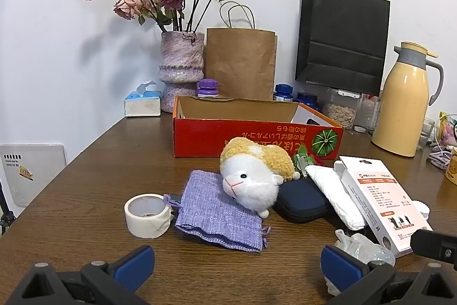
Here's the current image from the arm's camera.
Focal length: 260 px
If the photo were a map with north at the top, would the plush sheep be north of the purple pouch seen at (x=209, y=215)?
Answer:
Yes
Which side of the frame, left or right, holds the small white cap seen at (x=423, y=206)?
Answer:
Right
When shrinking the frame from the left edge only, which survives the crop longest, the small white cap seen at (x=423, y=206) or the purple pouch seen at (x=209, y=215)?
Answer:
The small white cap
If a level laser beam moves downward across the image from its top, which of the purple pouch seen at (x=209, y=215) or the plush sheep does it cross first?
Answer:
The plush sheep
